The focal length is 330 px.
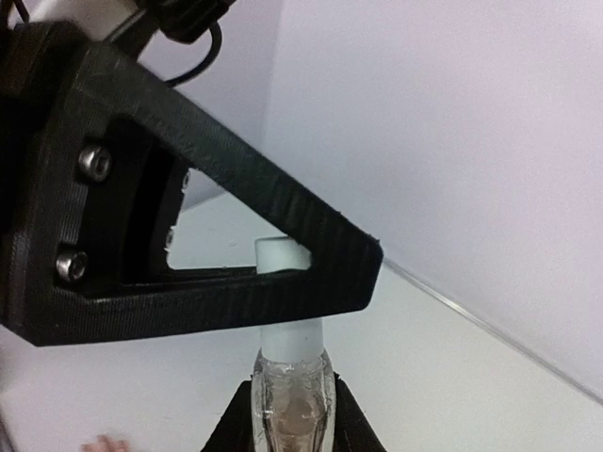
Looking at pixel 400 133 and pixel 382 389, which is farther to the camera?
pixel 400 133

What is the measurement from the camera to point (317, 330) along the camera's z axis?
0.08 metres

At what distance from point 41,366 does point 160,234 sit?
44.5cm

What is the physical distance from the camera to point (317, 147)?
68.7 cm

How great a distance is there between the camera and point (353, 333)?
0.52 m

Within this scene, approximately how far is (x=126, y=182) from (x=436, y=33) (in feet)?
1.91

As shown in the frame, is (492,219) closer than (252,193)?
No

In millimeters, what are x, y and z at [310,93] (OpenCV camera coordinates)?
(34, -283, 649)

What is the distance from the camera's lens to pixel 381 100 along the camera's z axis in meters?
0.57

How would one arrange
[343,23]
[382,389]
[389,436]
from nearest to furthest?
[389,436] < [382,389] < [343,23]

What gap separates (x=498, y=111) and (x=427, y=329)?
0.41 metres

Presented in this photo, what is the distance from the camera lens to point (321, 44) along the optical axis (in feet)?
1.94

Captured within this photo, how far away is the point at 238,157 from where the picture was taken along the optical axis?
6.5cm

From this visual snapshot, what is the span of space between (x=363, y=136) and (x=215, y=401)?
0.53 m

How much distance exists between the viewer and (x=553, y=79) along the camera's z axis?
367 mm

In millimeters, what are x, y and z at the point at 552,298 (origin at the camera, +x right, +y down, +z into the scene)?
(494, 136, 475)

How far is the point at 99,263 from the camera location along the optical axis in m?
0.06
